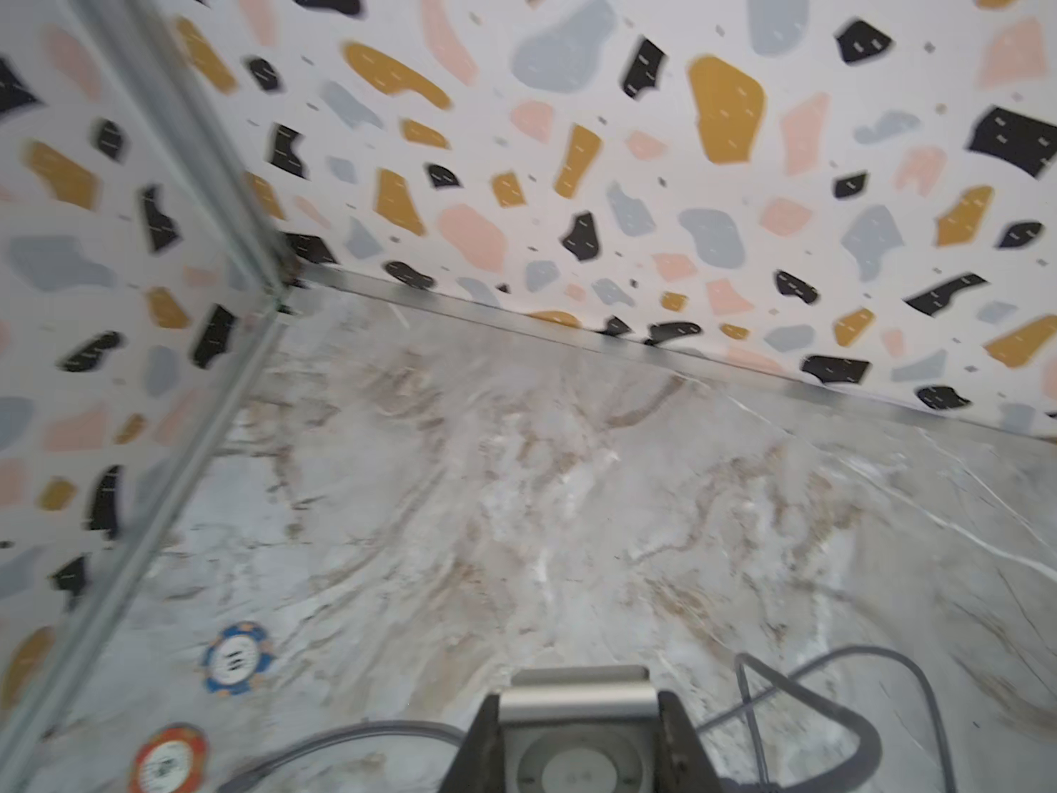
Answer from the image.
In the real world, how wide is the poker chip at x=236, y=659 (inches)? 1.7 inches
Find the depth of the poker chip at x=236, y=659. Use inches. 12.1 inches
